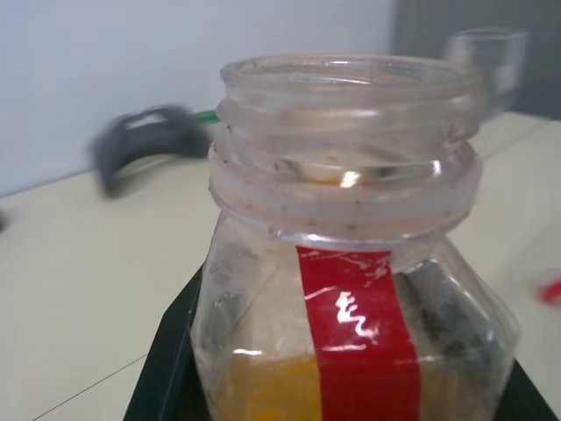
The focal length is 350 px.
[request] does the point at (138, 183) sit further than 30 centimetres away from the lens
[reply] Yes.
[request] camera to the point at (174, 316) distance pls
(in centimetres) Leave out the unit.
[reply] 7.1
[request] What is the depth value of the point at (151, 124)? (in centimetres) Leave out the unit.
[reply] 45.3
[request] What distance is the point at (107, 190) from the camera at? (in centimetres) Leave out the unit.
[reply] 45.0
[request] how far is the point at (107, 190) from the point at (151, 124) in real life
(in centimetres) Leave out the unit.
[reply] 10.3
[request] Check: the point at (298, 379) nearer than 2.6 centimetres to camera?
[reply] No.
